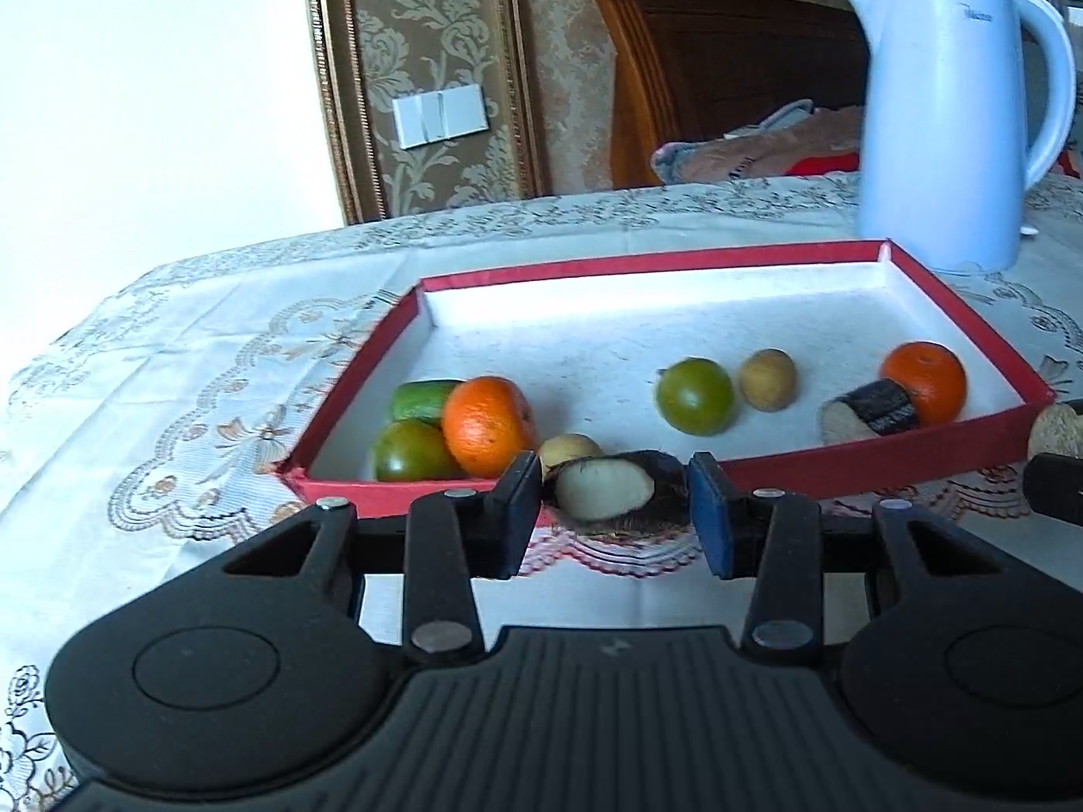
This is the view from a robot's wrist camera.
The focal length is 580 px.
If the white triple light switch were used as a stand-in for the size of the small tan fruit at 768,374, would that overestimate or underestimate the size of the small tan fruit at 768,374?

overestimate

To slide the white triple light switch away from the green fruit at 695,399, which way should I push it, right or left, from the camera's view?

left

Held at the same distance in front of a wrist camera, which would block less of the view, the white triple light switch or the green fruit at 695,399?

the green fruit

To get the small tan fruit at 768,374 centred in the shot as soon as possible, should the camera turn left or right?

right

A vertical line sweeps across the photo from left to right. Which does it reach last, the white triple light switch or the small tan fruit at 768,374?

the small tan fruit

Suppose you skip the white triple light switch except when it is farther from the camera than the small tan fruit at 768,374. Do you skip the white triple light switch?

no

